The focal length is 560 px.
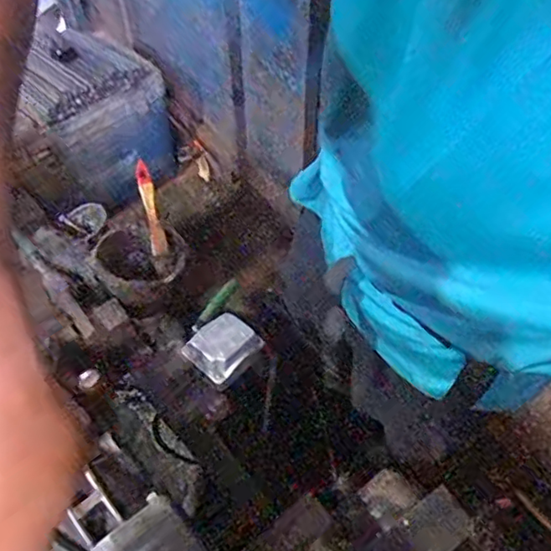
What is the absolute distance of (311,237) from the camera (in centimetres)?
87.4

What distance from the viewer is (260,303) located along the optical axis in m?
0.855

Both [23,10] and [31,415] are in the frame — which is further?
[23,10]

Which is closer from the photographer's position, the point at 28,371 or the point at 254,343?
the point at 28,371

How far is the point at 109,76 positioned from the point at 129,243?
2.586 feet

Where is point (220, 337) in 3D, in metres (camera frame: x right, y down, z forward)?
(-0.069, 0.078, 0.705)

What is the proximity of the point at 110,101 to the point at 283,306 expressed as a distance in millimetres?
872

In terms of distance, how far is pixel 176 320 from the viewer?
79.3 cm

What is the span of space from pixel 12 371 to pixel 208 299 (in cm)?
61.5

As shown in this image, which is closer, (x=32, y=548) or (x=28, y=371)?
(x=28, y=371)

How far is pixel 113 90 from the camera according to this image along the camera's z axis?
4.681ft

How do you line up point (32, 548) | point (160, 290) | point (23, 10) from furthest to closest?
point (160, 290)
point (23, 10)
point (32, 548)

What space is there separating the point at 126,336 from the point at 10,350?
56.2cm

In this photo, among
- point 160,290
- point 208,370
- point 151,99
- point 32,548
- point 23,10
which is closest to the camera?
point 32,548

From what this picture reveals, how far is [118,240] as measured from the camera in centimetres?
77.5

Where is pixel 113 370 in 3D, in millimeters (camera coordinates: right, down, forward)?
(-214, 126, 740)

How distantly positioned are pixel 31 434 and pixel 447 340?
31.2 centimetres

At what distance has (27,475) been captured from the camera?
0.684ft

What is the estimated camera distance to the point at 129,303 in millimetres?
749

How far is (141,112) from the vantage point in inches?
61.19

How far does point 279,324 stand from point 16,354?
0.696 m

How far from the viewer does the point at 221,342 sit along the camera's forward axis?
0.699m

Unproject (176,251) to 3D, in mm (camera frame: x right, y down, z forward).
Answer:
(-142, -34, 803)
